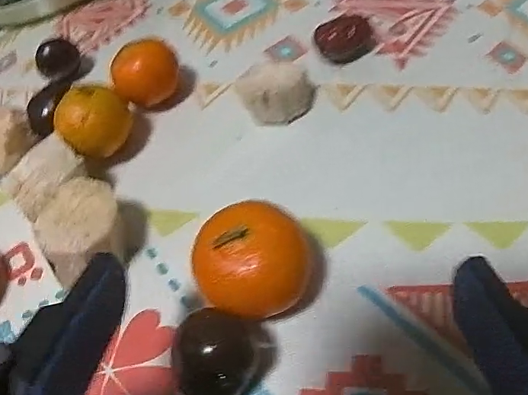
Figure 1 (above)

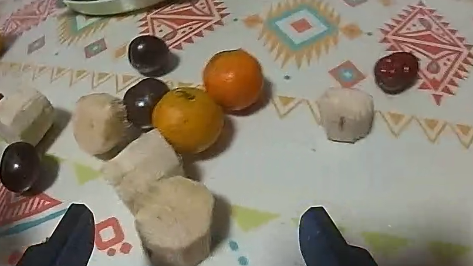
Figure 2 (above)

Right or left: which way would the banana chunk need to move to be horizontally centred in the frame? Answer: left
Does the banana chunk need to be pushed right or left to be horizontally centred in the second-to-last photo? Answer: right
